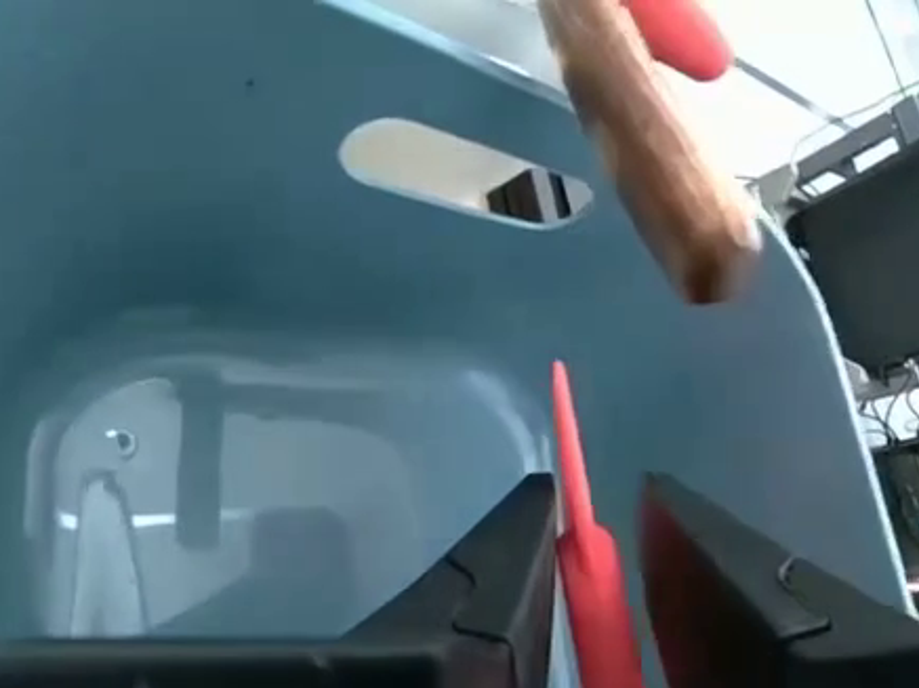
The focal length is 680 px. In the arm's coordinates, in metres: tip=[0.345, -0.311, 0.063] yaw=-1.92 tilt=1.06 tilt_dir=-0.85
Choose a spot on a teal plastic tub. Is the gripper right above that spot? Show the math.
Teal plastic tub: pixel (272, 316)
Where the gripper would land: (413, 565)
Offset right in the picture ≈ -0.043 m
Offset up in the picture ≈ 0.040 m
Picture right, in the arm's axes = (cos(yaw), sin(yaw)) = (cos(-1.92), sin(-1.92)) = (-0.342, -0.940)
Picture up, in the arm's axes = (-sin(yaw), cos(yaw)) = (0.940, -0.342)
Move = offset right × picture right + offset up × picture up = -0.043 × (-0.342, -0.940) + 0.040 × (0.940, -0.342) = (0.052, 0.027) m
Goal = tip + move = (0.345, -0.311) + (0.052, 0.027) = (0.397, -0.284) m
Length of the move = √(0.052² + 0.027²) = 0.059 m
Lined up (within 0.02 m)? 0.059 ≥ 0.02, so no
